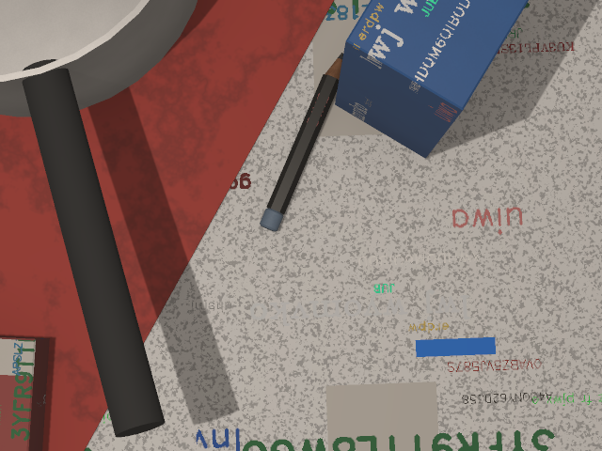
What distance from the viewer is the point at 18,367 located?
653 millimetres

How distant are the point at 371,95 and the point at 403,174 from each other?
8.8 cm

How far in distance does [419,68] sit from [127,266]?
225mm

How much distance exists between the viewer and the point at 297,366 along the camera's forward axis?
69.4 cm

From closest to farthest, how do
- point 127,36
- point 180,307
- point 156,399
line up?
point 156,399
point 127,36
point 180,307

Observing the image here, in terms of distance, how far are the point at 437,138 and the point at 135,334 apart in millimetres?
178

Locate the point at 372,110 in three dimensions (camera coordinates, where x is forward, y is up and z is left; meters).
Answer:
(0.657, 0.058, -0.036)

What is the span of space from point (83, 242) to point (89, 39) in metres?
0.17

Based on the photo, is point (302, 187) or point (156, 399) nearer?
point (156, 399)

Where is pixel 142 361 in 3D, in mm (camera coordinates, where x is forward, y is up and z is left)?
(557, -58, 68)

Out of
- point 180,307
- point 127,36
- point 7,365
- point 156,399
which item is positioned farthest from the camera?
point 180,307

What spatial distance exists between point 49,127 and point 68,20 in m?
0.14

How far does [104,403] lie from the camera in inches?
27.15

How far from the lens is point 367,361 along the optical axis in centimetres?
69.4

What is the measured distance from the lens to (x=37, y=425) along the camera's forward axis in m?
0.67

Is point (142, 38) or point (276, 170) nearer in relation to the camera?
point (142, 38)

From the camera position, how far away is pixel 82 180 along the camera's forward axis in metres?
0.57

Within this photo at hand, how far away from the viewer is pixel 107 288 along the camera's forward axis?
56.1cm

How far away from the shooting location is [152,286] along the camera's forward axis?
2.279 feet

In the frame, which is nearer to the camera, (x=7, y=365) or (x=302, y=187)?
(x=7, y=365)

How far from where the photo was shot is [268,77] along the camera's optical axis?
2.308 feet

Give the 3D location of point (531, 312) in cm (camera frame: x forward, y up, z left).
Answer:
(69.6, -4.7, -12.4)

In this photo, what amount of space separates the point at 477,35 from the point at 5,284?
0.30 m
